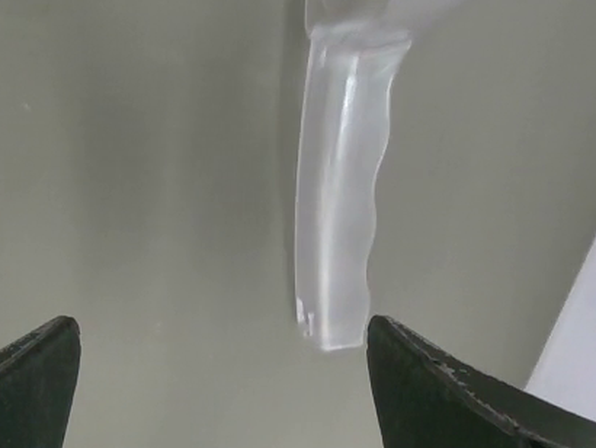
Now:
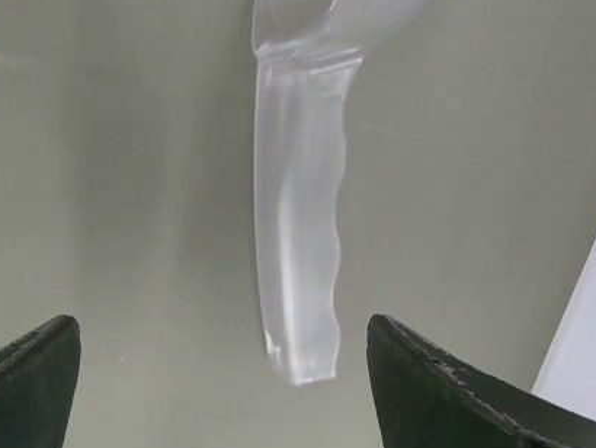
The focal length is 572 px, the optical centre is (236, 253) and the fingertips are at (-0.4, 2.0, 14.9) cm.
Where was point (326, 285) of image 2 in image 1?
[360, 259]
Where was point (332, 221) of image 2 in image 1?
[370, 199]
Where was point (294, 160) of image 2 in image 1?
[341, 139]
